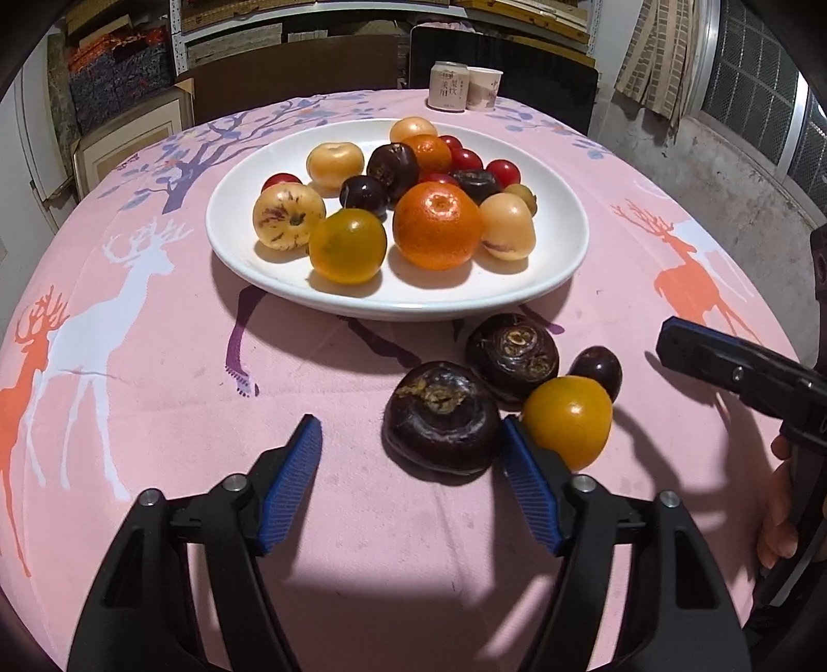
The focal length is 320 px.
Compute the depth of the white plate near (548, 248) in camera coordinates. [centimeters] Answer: That's 18.3 centimeters.
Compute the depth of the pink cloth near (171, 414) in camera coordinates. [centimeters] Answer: That's 11.7 centimeters.
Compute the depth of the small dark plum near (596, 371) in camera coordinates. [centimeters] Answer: That's 12.0 centimeters.
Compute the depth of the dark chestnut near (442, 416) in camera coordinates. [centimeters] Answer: That's 11.0 centimeters.
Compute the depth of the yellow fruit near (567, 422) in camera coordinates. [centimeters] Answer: That's 9.6 centimeters.
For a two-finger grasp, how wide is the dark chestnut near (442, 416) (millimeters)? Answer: Around 43 millimeters, I'd say.
